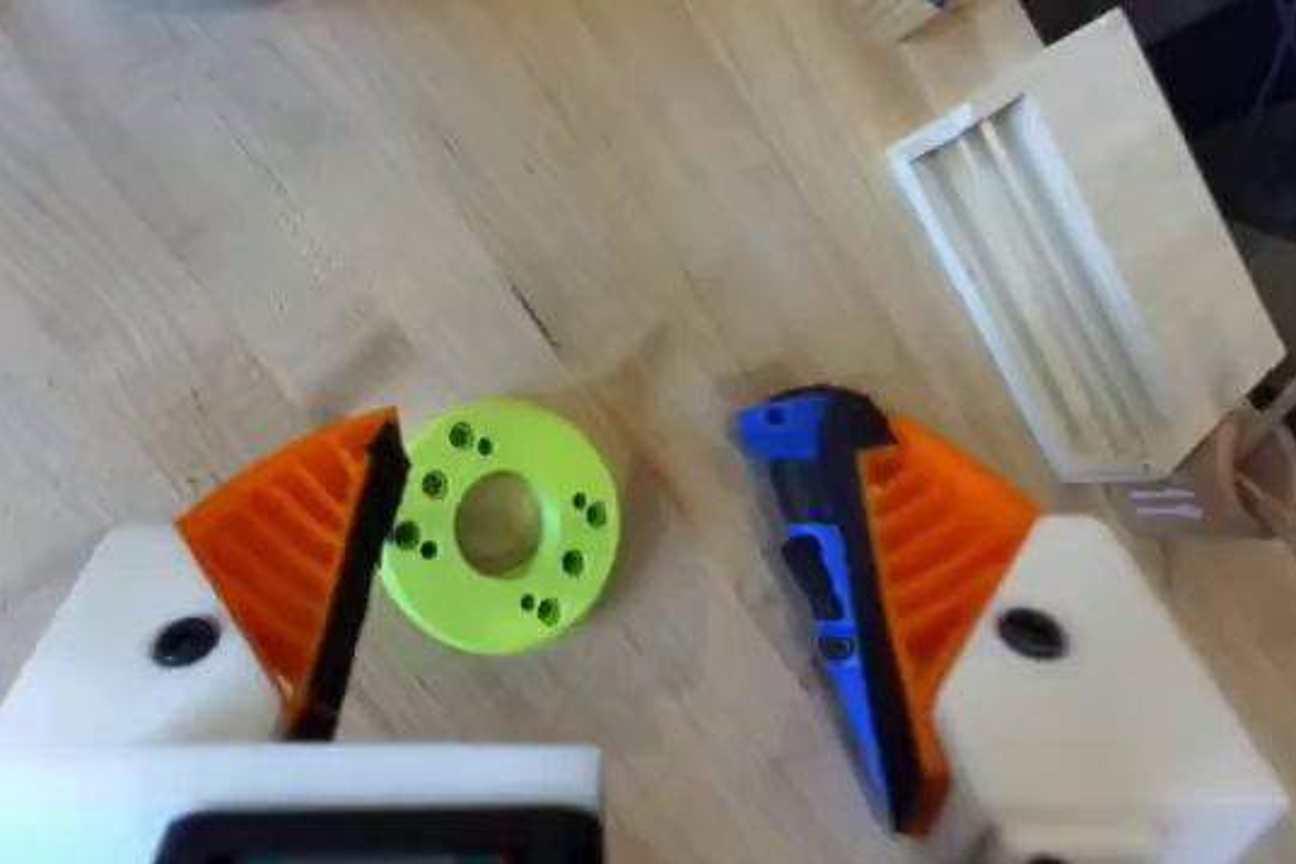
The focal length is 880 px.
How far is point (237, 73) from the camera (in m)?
0.31
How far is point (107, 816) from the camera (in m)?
0.10
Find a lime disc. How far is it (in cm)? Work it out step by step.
Pixel: (498, 524)
Edge pixels: (478, 652), (534, 405)
Size in pixels = √((534 − 478)² + (652 − 405)²) = 253 px
Actual size ≈ 8.6 cm
Distance = focal length × actual size ÷ size in pixels = 880 × 8.6 ÷ 253 = 29.9 cm
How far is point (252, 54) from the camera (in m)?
0.31
